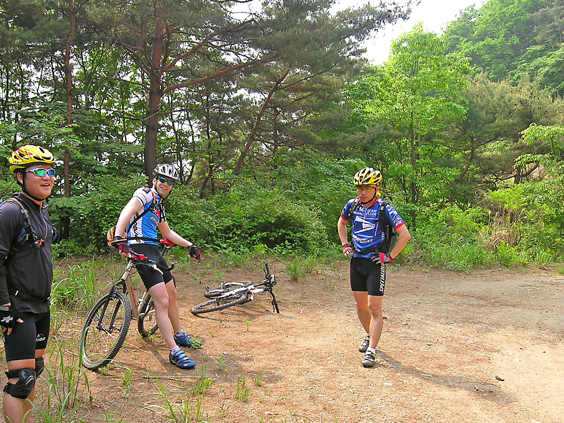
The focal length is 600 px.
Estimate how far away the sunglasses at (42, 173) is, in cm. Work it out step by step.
Edges: (25, 171), (55, 171)
Real size ≈ 16.2 cm
Size in pixels = 55 - 25 = 30 px
Distance = focal length × real size / size in pixels = 600 × 16.2 / 30 = 324.0 cm
